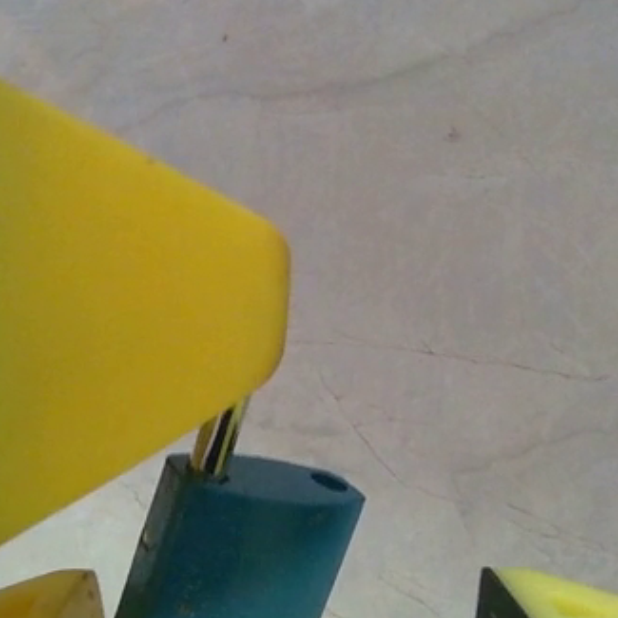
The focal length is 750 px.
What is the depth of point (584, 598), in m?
0.080
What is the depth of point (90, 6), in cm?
54.0
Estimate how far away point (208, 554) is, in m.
0.077
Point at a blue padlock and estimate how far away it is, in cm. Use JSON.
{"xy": [242, 550], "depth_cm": 7.8}
